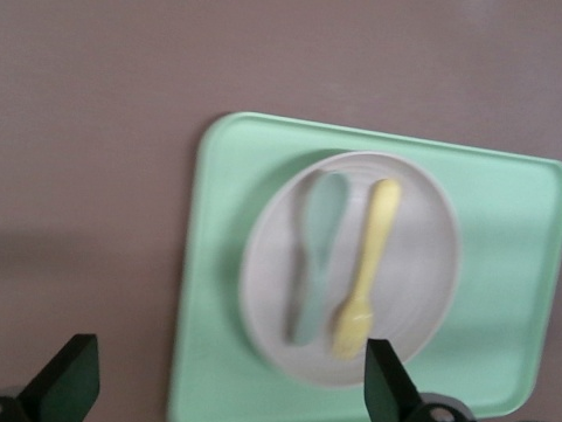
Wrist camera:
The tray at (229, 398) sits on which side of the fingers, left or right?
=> left
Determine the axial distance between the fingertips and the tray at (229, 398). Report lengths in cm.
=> 18.9 cm
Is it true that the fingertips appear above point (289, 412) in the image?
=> yep
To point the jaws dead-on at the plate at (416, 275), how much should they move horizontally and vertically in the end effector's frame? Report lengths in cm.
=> right 14.5 cm, then down 3.0 cm
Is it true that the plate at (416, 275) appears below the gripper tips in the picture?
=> nope
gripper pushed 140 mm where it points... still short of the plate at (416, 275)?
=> yep
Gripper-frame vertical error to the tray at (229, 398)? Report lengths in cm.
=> down 12.1 cm
